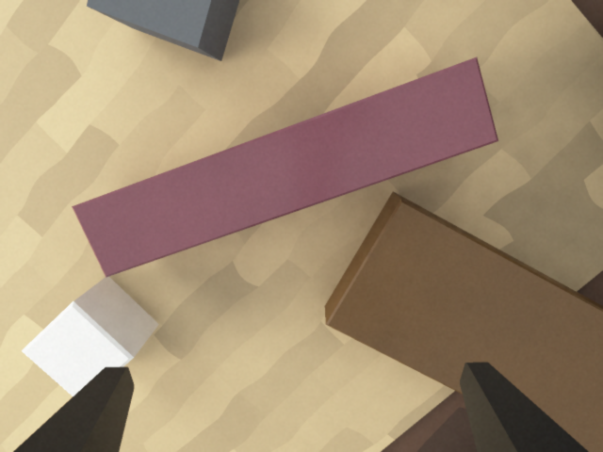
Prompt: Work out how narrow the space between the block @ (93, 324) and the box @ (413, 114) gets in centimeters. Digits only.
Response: 2.0

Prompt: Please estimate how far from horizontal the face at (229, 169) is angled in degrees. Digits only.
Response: 0

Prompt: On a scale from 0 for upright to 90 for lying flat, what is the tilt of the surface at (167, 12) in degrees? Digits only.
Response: 90

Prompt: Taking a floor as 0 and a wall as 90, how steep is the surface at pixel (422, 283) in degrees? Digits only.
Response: 0

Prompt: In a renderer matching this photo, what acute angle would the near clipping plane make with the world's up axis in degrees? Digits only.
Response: 76

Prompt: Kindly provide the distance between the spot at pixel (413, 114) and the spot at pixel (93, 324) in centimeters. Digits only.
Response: 13.9

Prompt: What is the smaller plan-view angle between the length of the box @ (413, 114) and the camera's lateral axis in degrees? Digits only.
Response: 20

